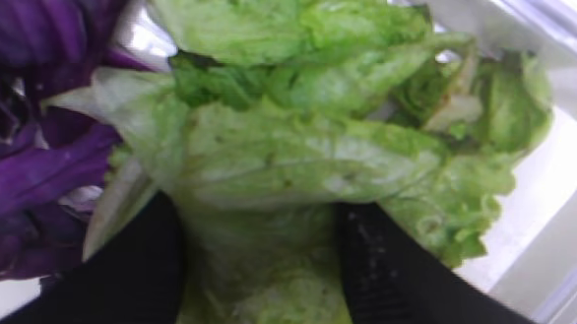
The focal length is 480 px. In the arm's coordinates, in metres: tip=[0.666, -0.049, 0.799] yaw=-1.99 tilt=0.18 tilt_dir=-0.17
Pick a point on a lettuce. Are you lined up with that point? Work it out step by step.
Lettuce: pixel (272, 151)
Spot straight below the gripper: (264, 228)
Error right in the picture ≈ 0.003 m
Error up in the picture ≈ 0.029 m
Picture right, in the arm's axes = (cos(yaw), sin(yaw)) = (cos(-1.99), sin(-1.99)) = (-0.407, -0.913)
Picture up, in the arm's axes = (-sin(yaw), cos(yaw)) = (0.913, -0.407)
Move = error right × picture right + error up × picture up = 0.003 × (-0.407, -0.913) + 0.029 × (0.913, -0.407) = (0.025, -0.015) m
New position = tip + move = (0.666, -0.049) + (0.025, -0.015) = (0.691, -0.064) m
Length of the move = √(0.025² + (-0.015)²) = 0.029 m
Lined up (within 0.02 m)? 0.029 ≥ 0.02, so no
